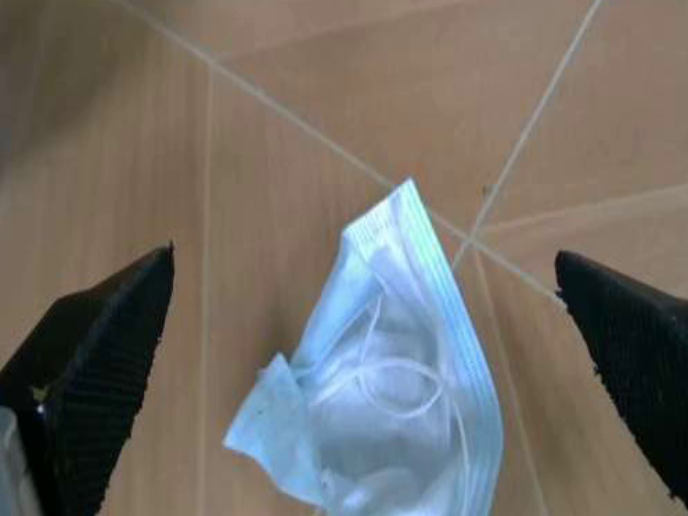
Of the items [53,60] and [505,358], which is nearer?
[505,358]

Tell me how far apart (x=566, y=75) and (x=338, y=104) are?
0.142m

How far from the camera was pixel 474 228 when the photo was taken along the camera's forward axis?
249mm

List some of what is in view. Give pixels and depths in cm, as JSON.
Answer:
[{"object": "floor", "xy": [294, 85], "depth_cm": 30.5}, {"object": "pale blue face mask", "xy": [382, 403], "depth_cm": 20.8}]

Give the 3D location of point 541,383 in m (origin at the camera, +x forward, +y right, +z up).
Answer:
(0.215, 0.093, -0.044)

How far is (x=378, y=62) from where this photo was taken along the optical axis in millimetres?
304

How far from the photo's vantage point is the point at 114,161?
0.975ft

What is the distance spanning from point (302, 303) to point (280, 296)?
0.013 m

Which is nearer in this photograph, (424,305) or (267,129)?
(424,305)

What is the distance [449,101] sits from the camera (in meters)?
0.285

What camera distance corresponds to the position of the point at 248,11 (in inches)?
13.33

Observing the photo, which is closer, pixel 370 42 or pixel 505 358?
pixel 505 358

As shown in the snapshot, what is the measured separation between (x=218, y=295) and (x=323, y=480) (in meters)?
0.100

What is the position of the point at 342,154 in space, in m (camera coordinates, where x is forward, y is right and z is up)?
(0.278, -0.001, 0.048)

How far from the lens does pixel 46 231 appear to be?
11.05 inches

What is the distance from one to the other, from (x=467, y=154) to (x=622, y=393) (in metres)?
0.182

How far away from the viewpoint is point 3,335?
0.255 m

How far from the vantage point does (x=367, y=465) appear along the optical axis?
20.0 cm
